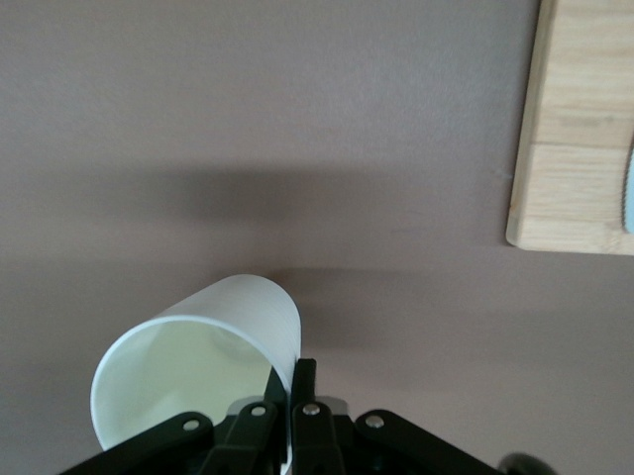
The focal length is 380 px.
(1) What is the distance between the surface at [597, 171] and the surface at [270, 340], measured point to point? No need to be exact.
Solution: approximately 178 millimetres
(2) Can you tell how far the surface at [582, 74] is from the camera? No need to be exact.
Solution: approximately 179 millimetres
(3) Estimate the camera's range to the surface at [209, 318]. No need to be exact.
Solution: approximately 135 millimetres
(4) What's the range from the camera to the surface at [618, 241]? No need to be exact.
Solution: approximately 197 millimetres
(5) depth check: the surface at [597, 171] vs the surface at [491, 406], which is farther
Solution: the surface at [491, 406]
(6) Find out if the surface at [270, 340] is farther than 200 millimetres from the camera
Solution: no
